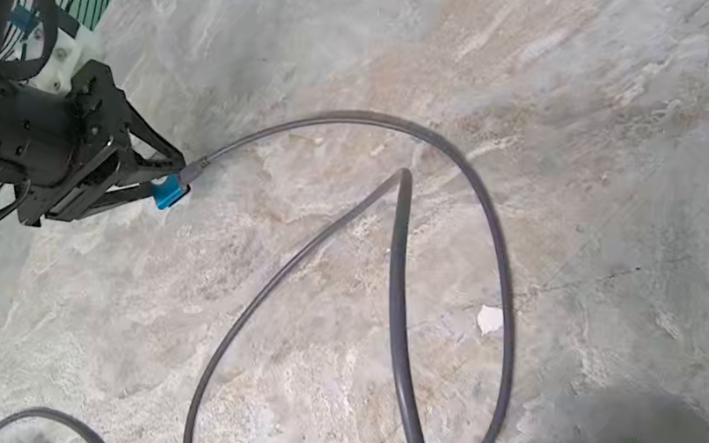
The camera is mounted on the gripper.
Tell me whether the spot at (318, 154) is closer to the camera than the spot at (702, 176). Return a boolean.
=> false
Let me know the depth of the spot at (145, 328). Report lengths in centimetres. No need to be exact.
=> Roughly 45 centimeters.
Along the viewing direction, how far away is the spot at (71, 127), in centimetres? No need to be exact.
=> Looks like 36 centimeters.
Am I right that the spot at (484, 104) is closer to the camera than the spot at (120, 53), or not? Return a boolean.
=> true
